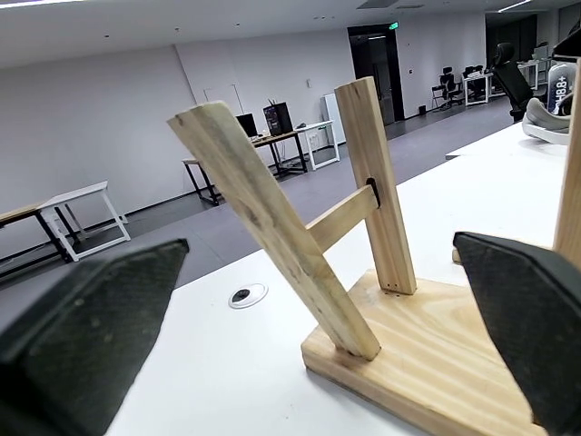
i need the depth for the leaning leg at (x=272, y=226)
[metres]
0.164 metres
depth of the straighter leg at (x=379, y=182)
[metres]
0.234 metres
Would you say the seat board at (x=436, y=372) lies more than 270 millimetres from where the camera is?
nope
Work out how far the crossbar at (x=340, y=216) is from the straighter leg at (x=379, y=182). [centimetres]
5.4 centimetres
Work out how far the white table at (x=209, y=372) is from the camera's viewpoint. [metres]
0.279 metres
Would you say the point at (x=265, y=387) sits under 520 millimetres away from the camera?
yep
